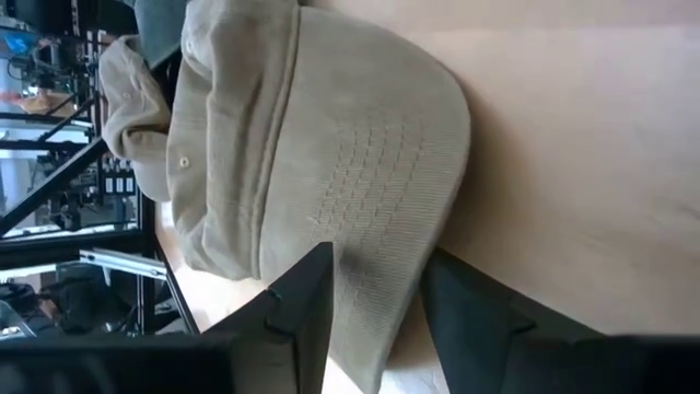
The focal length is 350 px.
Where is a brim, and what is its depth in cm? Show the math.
Location: (373, 142)
Opposite edges: (332, 357), (393, 35)
Apparent size = √((393 - 332)² + (357 - 35)²) = 328 px
Actual size ≈ 12.0 cm
Depth = focal length · actual size / apparent size = 350 · 12.0 / 328 = 12.8 cm
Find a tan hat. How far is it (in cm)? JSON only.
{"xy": [135, 131], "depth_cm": 36.4}
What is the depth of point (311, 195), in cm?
13.0
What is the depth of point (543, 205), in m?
0.097
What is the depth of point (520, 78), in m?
0.101
